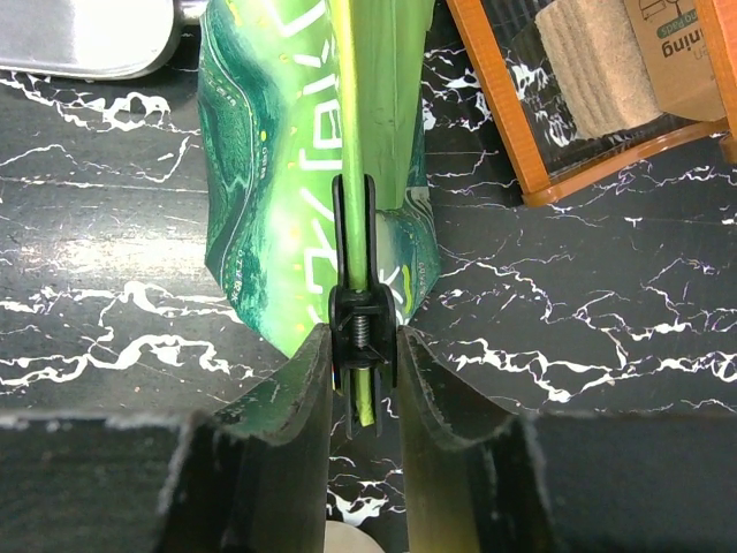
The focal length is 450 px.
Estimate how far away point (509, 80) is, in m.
0.320
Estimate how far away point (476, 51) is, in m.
0.314
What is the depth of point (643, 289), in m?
0.385
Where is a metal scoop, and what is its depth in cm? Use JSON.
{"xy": [75, 39], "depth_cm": 29.1}
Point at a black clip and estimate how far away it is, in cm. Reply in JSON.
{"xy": [362, 313], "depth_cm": 14.4}
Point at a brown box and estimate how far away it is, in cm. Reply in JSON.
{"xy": [666, 25], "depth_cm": 28.3}
